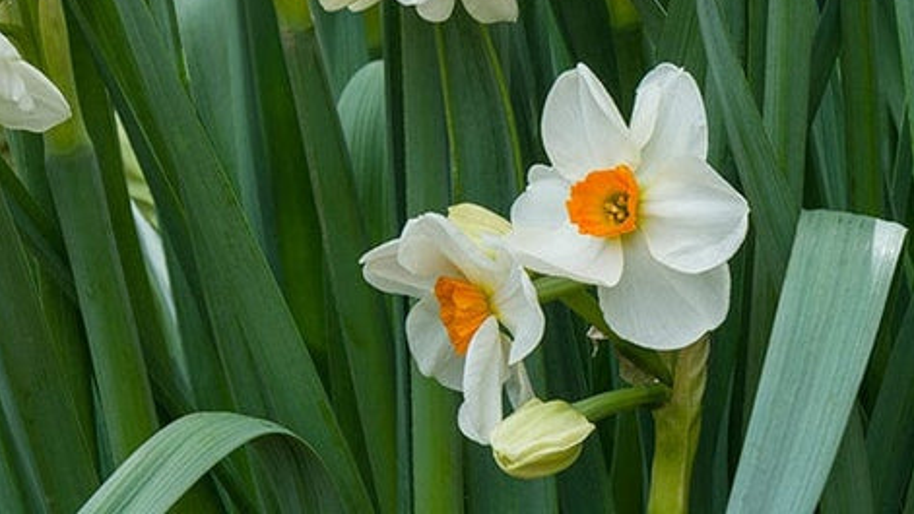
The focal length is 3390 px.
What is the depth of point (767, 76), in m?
0.760
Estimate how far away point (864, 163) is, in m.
0.772
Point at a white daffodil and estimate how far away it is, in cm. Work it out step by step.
Pixel: (633, 206)
Edge pixels: (581, 64), (684, 344)
Span in the image = √((684 − 581)² + (344 − 64)²) = 298 px
Actual span ≈ 6.4 cm
Depth = focal length × actual span / span in the image = 3390 × 6.4 / 298 = 72.8 cm
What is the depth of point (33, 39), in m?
0.771
